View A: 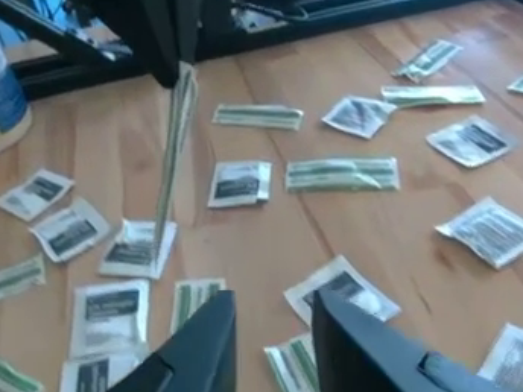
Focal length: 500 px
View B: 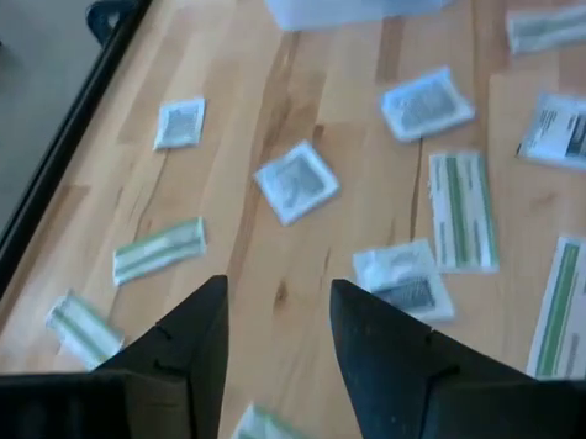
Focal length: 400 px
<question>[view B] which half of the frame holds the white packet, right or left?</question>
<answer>right</answer>
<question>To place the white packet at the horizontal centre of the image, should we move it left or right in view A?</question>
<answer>left</answer>
